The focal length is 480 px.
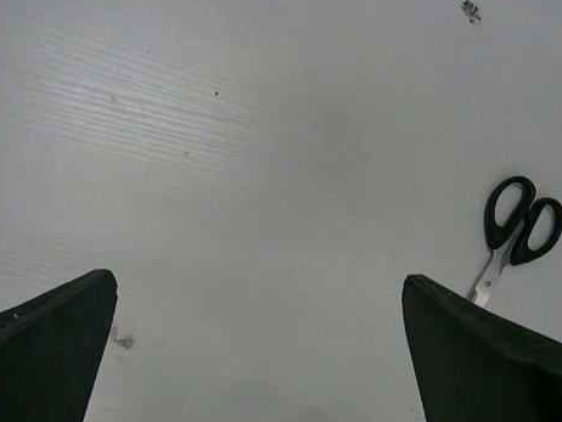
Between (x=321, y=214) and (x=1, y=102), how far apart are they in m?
0.22

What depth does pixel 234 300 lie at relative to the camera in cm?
31.9

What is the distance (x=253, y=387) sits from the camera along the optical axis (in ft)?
1.04

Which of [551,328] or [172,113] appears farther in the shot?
[551,328]

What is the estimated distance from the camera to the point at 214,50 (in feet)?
1.09

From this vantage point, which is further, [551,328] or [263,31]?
[551,328]

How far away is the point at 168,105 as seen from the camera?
322mm

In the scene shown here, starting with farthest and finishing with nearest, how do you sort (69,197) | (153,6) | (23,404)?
(153,6), (69,197), (23,404)

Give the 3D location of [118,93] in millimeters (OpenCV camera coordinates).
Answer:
(-108, -78, 315)

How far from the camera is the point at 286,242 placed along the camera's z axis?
330 mm

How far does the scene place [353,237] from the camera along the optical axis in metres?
0.34

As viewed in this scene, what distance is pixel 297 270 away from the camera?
33.0cm

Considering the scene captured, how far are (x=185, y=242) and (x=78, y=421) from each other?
198 millimetres

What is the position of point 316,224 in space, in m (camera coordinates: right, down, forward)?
(0.025, 0.010, 0.336)

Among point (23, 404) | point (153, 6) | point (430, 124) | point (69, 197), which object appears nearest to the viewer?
point (23, 404)

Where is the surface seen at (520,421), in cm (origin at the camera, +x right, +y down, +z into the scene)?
(4.0, 3.5, 7.8)

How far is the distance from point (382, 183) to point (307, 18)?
5.16 inches

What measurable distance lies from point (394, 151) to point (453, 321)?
0.26 meters

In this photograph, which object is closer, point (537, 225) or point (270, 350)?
point (270, 350)

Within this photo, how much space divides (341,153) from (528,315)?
193 millimetres

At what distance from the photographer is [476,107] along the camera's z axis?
37.1 cm

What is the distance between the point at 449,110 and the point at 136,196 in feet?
0.79

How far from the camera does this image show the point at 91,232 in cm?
30.4
